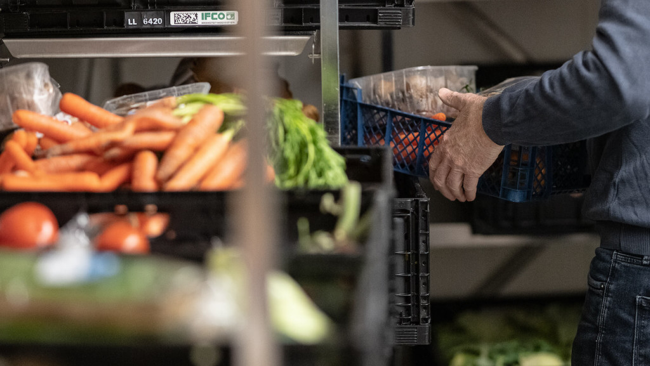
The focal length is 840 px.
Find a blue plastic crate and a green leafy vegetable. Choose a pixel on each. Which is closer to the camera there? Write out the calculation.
Blue plastic crate: pixel (426, 134), depth ≈ 137.5 cm
Green leafy vegetable: pixel (301, 150), depth ≈ 110.4 cm
Compare the depths: 110.4 < 137.5
Closer: green leafy vegetable
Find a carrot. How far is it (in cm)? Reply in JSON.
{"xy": [92, 141], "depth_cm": 110.6}
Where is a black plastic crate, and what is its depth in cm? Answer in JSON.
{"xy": [411, 271], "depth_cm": 118.9}
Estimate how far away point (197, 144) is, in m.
1.090
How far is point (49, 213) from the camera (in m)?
0.948
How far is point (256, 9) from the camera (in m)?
0.696
